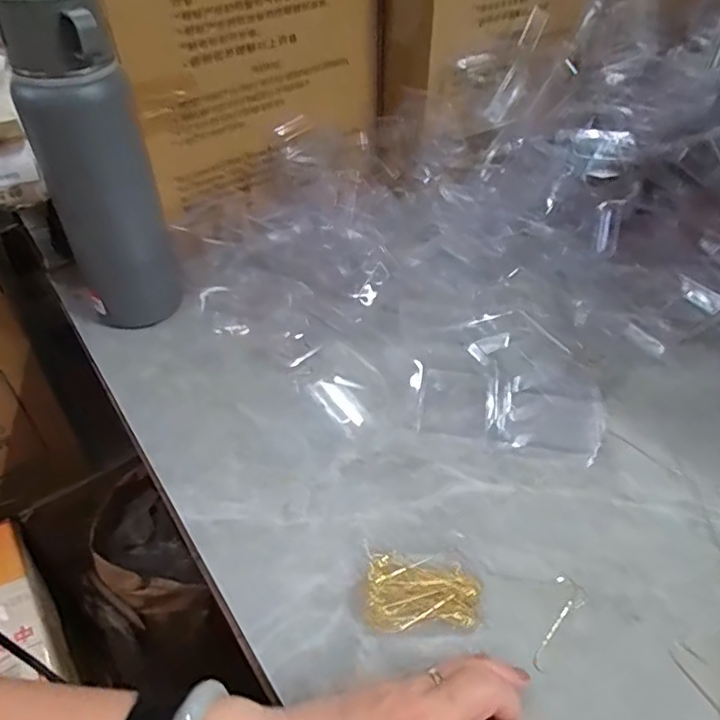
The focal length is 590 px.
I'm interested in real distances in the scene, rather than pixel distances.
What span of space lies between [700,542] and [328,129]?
518 millimetres

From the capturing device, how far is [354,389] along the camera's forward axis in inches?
19.52

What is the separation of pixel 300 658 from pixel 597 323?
38.9 cm

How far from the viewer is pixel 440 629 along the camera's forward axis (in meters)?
0.350

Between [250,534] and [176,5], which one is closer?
[250,534]

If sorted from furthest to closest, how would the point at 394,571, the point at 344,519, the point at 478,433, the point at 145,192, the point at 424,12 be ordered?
the point at 424,12
the point at 145,192
the point at 478,433
the point at 344,519
the point at 394,571

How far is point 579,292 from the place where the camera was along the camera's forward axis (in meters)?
0.569

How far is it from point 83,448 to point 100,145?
0.472 m

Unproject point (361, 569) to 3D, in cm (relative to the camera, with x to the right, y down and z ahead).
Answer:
(0.1, 13.6, 38.2)

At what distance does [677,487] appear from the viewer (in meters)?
0.426

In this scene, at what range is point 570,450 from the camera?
448 millimetres

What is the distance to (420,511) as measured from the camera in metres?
0.413

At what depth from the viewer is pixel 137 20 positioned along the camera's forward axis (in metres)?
0.477

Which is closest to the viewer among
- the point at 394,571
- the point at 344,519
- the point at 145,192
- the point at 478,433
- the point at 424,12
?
the point at 394,571

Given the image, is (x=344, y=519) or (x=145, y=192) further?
(x=145, y=192)

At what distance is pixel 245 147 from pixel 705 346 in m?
0.482

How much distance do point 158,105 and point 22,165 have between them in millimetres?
127

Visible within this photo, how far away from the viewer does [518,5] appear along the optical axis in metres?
0.636

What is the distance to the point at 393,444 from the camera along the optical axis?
1.495 feet

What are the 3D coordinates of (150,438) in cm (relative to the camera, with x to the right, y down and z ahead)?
(-16.4, 6.2, 46.0)

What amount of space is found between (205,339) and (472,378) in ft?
0.790

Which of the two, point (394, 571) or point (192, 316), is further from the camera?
point (192, 316)

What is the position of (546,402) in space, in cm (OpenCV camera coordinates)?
(15.3, 3.5, 48.2)
